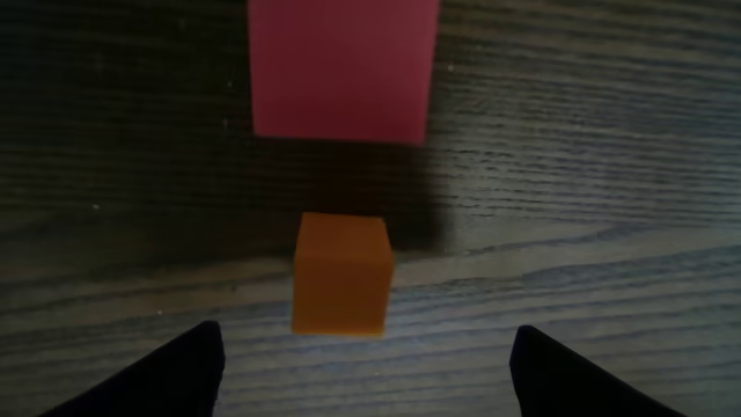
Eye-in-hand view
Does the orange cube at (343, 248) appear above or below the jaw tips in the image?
In the image, the orange cube at (343, 248) is above the jaw tips.
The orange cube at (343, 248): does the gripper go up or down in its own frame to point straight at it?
Move up.
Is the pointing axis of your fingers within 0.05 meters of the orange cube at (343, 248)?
Yep
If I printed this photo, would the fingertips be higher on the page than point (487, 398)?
Yep.
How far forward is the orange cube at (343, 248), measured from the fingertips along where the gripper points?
Close to 13 millimeters.
